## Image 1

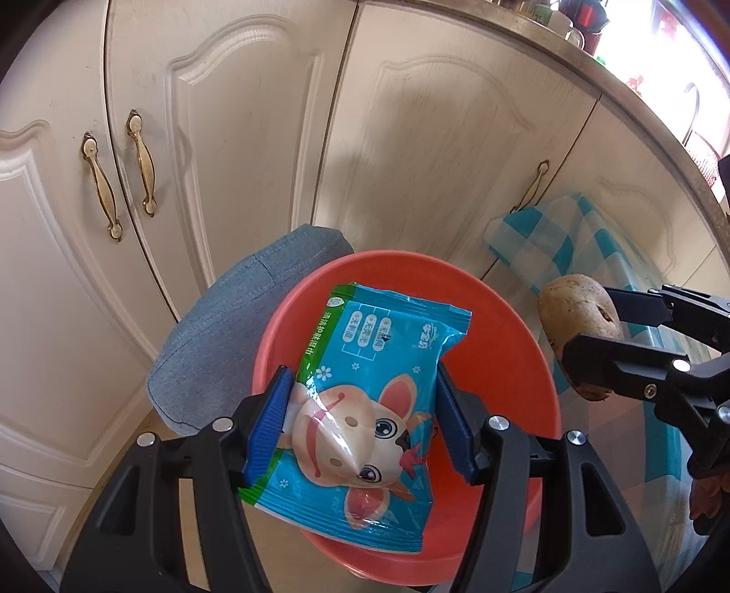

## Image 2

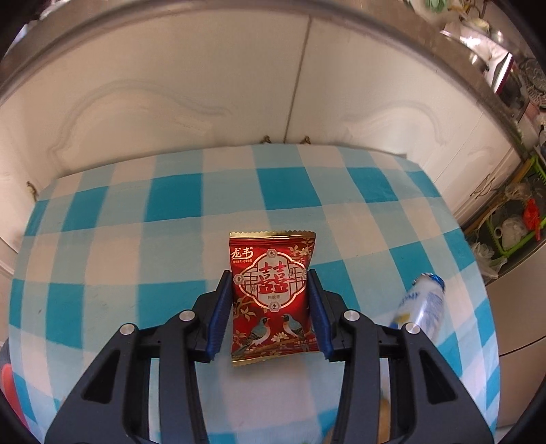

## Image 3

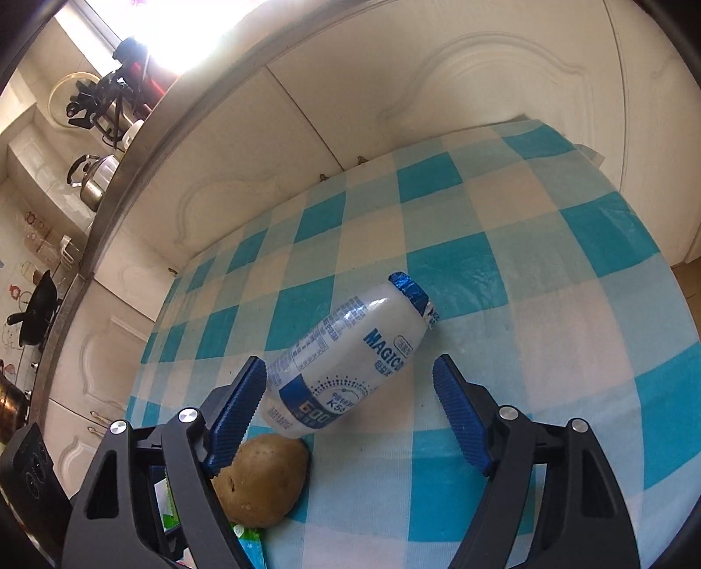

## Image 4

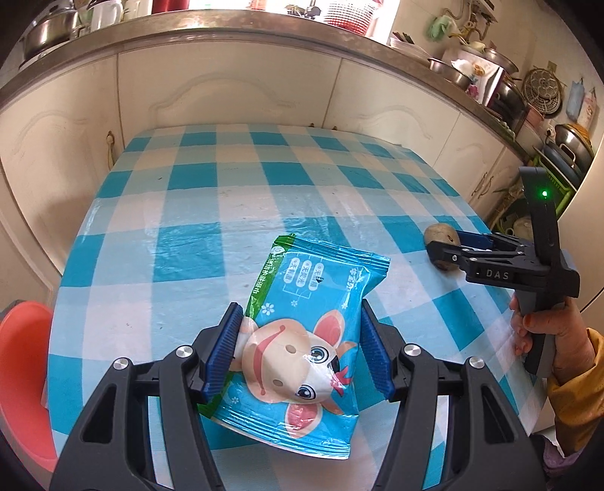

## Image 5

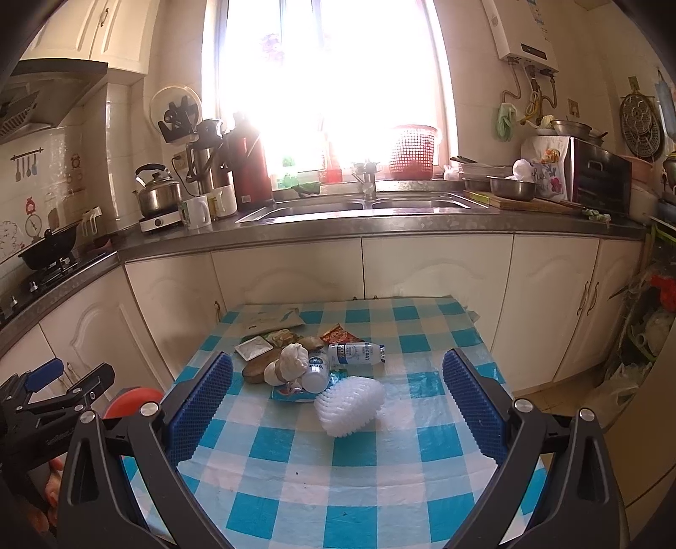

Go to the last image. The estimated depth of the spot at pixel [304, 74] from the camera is 94.9 cm.
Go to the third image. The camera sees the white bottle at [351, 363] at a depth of 10.8 cm.
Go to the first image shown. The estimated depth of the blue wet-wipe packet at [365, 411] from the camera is 10.5 cm.
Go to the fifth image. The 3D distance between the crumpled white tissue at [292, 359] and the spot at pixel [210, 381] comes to 26.0 cm.
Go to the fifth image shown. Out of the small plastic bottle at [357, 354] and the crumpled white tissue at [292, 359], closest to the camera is the crumpled white tissue.
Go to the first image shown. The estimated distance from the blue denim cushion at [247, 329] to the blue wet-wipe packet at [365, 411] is 13.1 cm.
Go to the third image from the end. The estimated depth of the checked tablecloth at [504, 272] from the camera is 13.3 cm.
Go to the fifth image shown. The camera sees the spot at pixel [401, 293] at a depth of 65.1 cm.
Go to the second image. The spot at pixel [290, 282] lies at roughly 11.1 cm from the camera.
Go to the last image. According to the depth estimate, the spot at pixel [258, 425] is 32.5 cm from the camera.
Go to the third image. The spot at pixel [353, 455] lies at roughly 11.8 cm from the camera.
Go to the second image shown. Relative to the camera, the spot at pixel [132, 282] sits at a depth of 13.0 cm.
